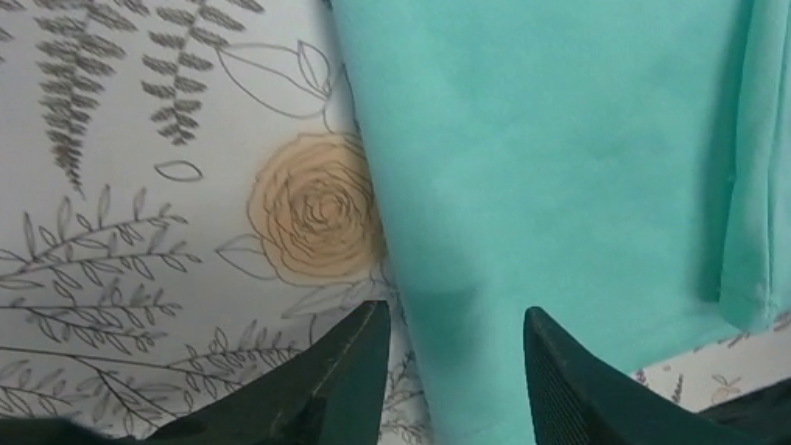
[INFO] width (the orange rose) (metres): 0.030
[INFO] the teal cloth at [553, 31] depth estimate (metres): 0.157
